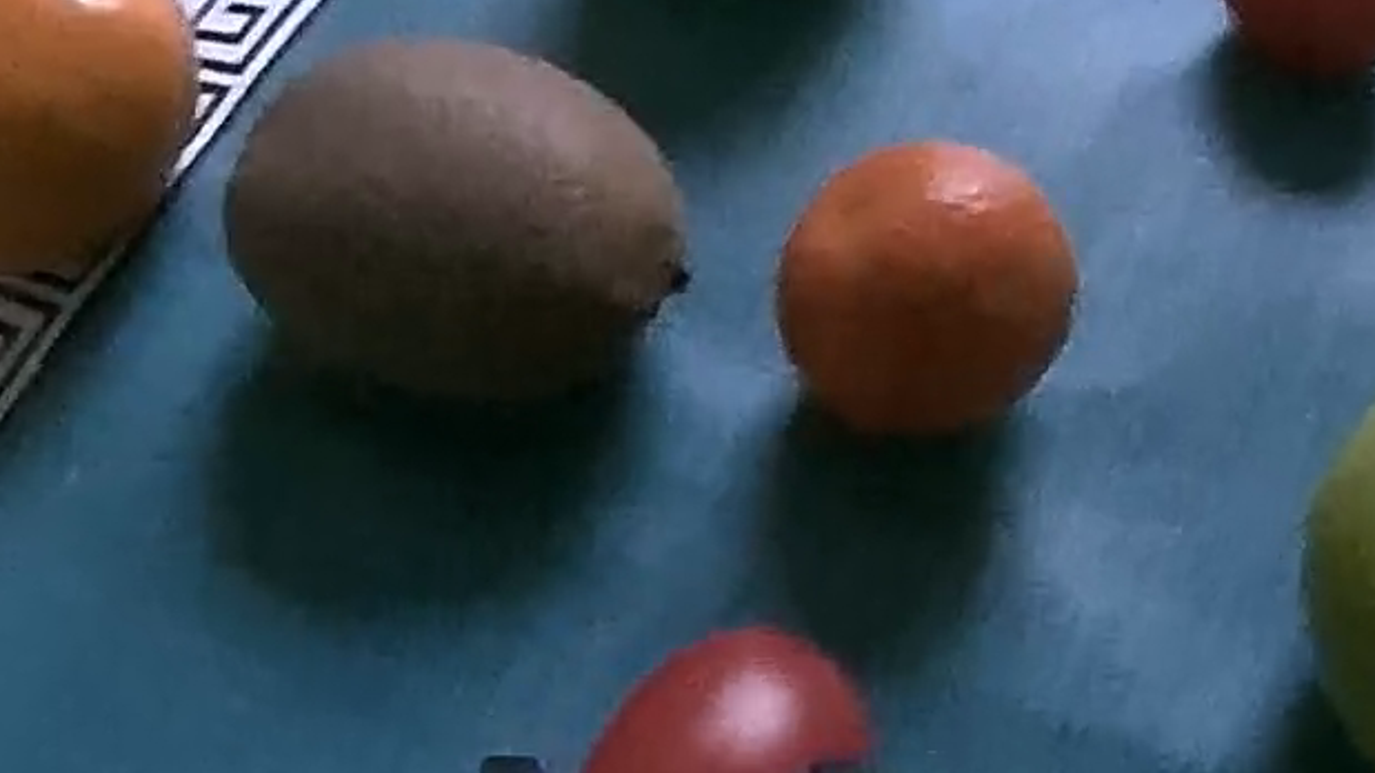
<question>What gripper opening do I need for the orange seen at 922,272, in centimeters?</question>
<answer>3.5 centimeters</answer>
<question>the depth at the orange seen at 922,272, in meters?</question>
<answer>0.149 meters</answer>
